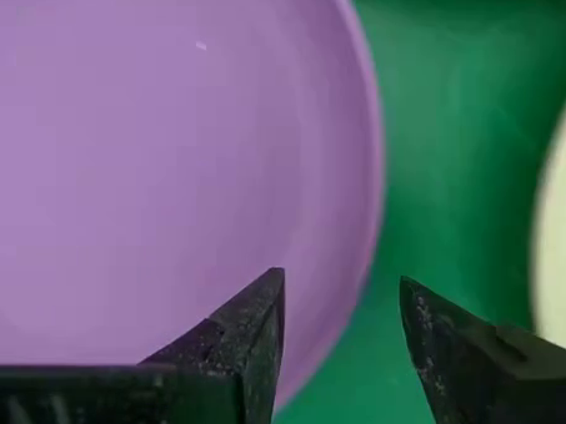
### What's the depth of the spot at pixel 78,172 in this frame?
about 145 mm

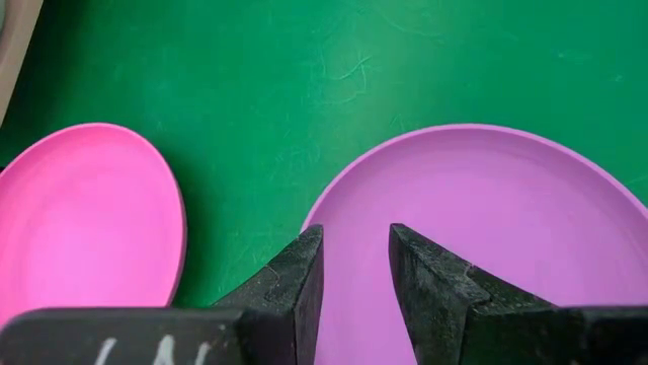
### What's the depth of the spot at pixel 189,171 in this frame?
about 257 mm

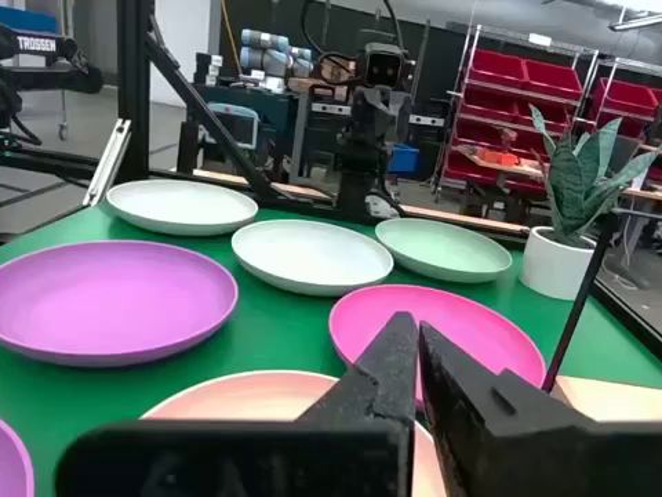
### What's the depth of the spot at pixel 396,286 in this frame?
about 471 mm

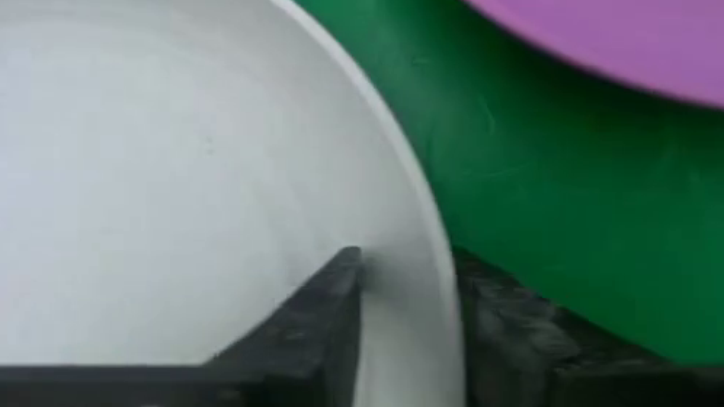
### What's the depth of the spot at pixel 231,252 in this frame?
about 115 mm

